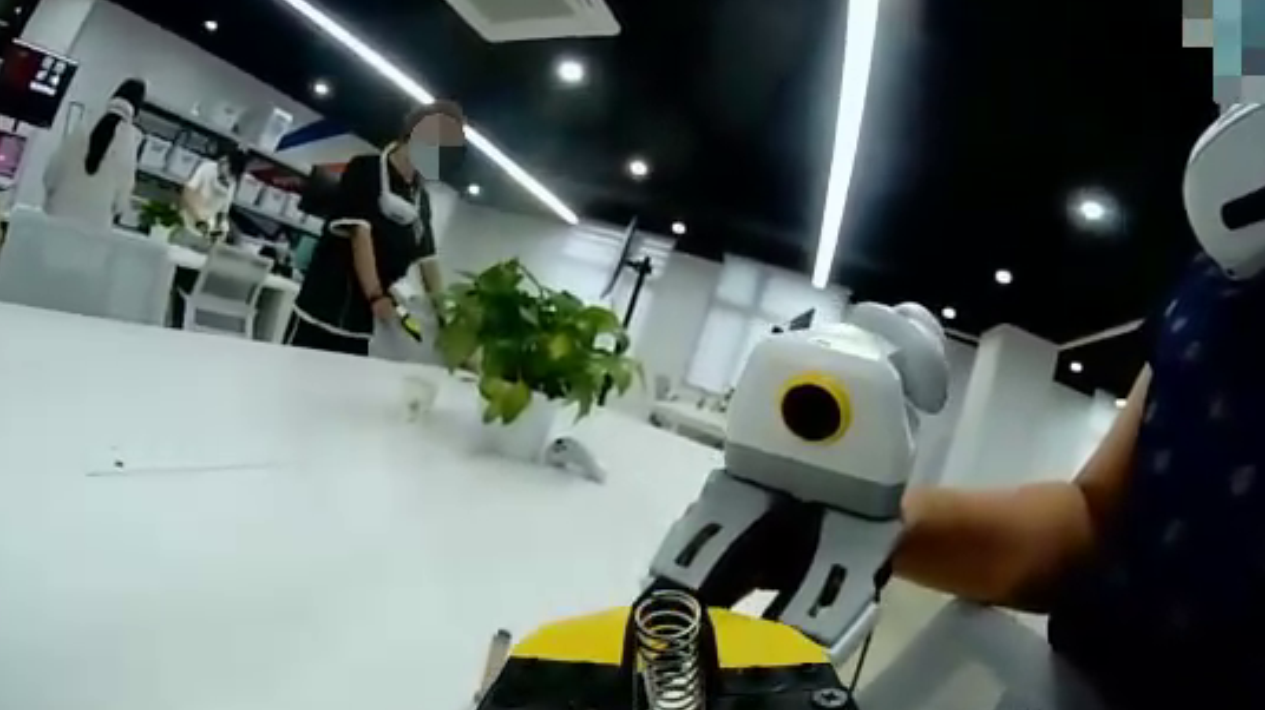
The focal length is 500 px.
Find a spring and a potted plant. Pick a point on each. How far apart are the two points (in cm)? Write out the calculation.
Spring: at (666, 619), depth ~ 10.7 cm
Potted plant: at (543, 350), depth ~ 80.0 cm
Offset across the image ~ 24.5 cm
Depth offset = 80.0 - 10.7 = 69.3 cm
Total distance = sqrt(offset across the image**2 + depth offset**2) = sqrt(24.5**2 + 69.3**2) = 73.5 cm
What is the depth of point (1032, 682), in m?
0.190
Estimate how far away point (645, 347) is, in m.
5.380
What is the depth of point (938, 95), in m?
2.088
